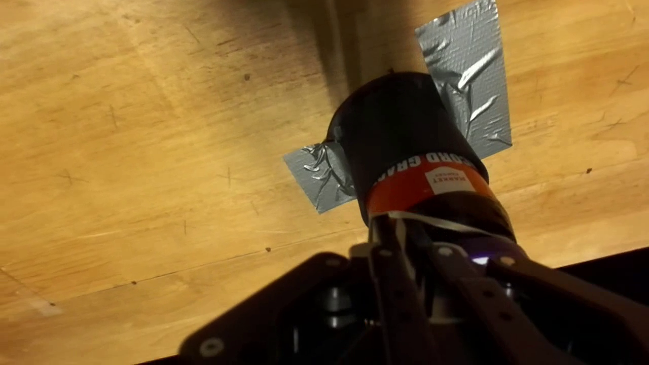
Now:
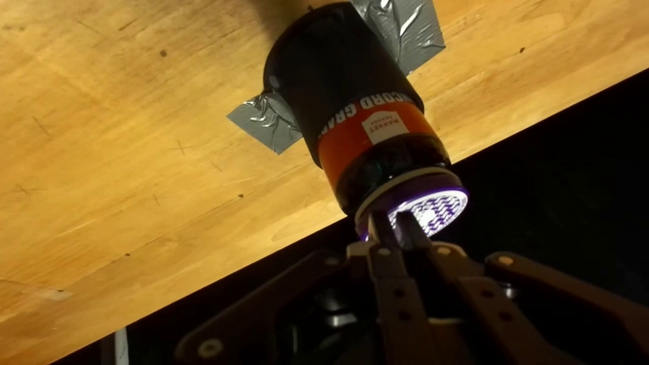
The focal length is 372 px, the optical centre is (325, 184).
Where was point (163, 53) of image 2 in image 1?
[246, 77]
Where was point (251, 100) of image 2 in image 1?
[311, 146]
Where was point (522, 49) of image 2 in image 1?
[589, 170]
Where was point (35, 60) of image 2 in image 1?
[136, 52]
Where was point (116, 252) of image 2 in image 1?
[124, 276]
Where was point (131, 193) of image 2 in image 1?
[164, 212]
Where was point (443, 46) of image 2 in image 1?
[509, 144]
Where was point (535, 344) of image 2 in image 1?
on the gripper
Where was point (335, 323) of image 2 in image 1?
moved
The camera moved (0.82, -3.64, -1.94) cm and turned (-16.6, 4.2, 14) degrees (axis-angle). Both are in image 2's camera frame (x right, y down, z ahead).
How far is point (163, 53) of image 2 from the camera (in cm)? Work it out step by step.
Same point in image 1: (246, 77)
Lens distortion: small
With the camera's turn undone = (246, 77) rotated by (16.6, -4.2, -14) degrees = (163, -26)
Shift in y = -26 - 53 = -79 px
Pixels from centre = -26 - 184 = -210 px
Depth = (focal length × move down - pixels from centre × move ahead) / shift = (372 × (-3.64) - (-210) × (-1.94)) / (-79) = (-1354.08 - 407.4) / (-79) = -1761.48 / (-79) = 22.3 cm
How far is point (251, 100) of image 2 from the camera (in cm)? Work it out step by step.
Same point in image 1: (311, 146)
Lens distortion: small
With the camera's turn undone = (311, 146) rotated by (16.6, -4.2, -14) degrees = (258, 39)
Shift in y = 39 - 100 = -61 px
Pixels from centre = 39 - 184 = -145 px
Depth = (focal length × move down - pixels from centre × move ahead) / shift = (372 × (-3.64) - (-145) × (-1.94)) / (-61) = (-1354.08 - 281.3) / (-61) = -1635.38 / (-61) = 26.8 cm
